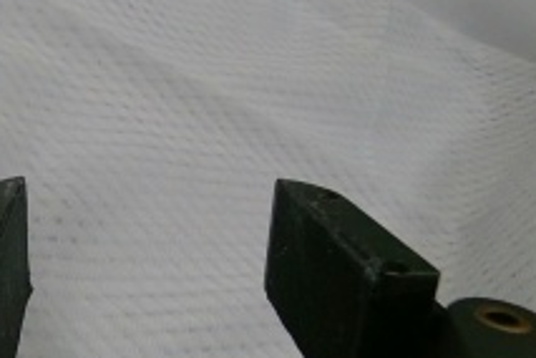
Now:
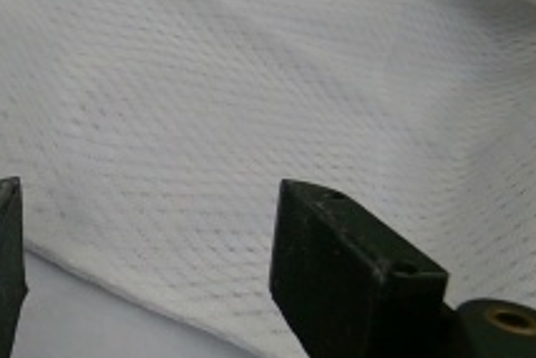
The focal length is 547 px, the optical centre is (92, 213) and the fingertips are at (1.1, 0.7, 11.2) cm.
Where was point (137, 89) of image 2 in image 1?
[116, 190]
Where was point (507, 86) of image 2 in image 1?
[495, 147]
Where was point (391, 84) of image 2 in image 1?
[379, 154]
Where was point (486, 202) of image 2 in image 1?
[479, 276]
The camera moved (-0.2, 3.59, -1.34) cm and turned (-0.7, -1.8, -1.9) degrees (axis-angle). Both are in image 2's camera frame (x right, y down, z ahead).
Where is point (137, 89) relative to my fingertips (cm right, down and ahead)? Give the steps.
Same point in image 1: (116, 190)
Lens distortion: small
Corrected for the turn = (116, 190) rotated by (0.7, 1.8, 1.9) degrees = (134, 184)
Disparity in y = 184 - 89 = 95 px
Pixels from centre = 184 - 213 = -29 px
Depth = (focal length * move down - pixels from centre * move ahead) / disparity = (547 * 3.59 - (-29) * (-1.34)) / 95 = (1963.73 - 38.86) / 95 = 1924.87 / 95 = 20.3 cm
Right of the camera = (x - centre x) * depth / focal length = (137 - 92) * 20.3 / 547 = 1.7 cm
Down from the camera = (y - centre y) * depth / focal length = (89 - 213) * 20.3 / 547 = -4.6 cm
From the fingertips = (right, down, depth) - fingertips = (1.7, -4.6, 20.3) - (1.1, 0.7, 11.2) = (0.6, -5.3, 9.1) cm
Between the fingers? no
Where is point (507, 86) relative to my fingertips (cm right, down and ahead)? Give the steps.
Same point in image 1: (495, 147)
Lens distortion: small
Corrected for the turn = (495, 147) rotated by (0.7, 1.8, 1.9) degrees = (525, 153)
Disparity in y = 153 - 86 = 67 px
Pixels from centre = 153 - 213 = -60 px
Depth = (focal length * move down - pixels from centre * move ahead) / disparity = (547 * 3.59 - (-60) * (-1.34)) / 67 = (1963.73 - 80.4) / 67 = 1883.33 / 67 = 28.1 cm
Right of the camera ≈ 21.6 cm
Down from the camera ≈ -6.6 cm
From the fingertips = (right, down, depth) - fingertips = (21.6, -6.6, 28.1) - (1.1, 0.7, 11.2) = (20.5, -7.3, 16.9) cm
Between the fingers? no
